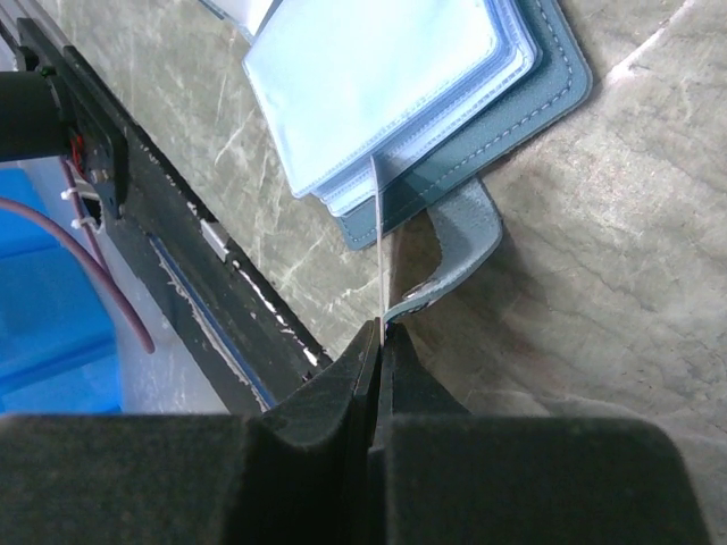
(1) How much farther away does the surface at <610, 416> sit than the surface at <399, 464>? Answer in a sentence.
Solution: The surface at <610, 416> is farther by 9.5 centimeters.
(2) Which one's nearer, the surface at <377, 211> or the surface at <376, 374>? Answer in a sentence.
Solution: The surface at <376, 374> is closest.
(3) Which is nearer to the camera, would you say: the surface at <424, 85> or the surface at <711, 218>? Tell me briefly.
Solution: Should be the surface at <711, 218>.
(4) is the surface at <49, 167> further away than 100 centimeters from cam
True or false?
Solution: false
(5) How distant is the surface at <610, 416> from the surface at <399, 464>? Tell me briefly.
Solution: Roughly 11.8 centimeters.
